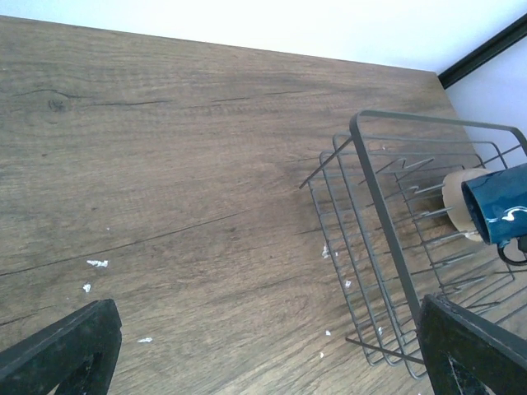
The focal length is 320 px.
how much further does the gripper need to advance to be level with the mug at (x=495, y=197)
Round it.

27 centimetres

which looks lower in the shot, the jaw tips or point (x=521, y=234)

the jaw tips

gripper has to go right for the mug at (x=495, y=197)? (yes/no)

yes

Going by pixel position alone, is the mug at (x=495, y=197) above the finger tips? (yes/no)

yes

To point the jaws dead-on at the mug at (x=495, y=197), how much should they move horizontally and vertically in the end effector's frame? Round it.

right: 27 centimetres / down: 8 centimetres

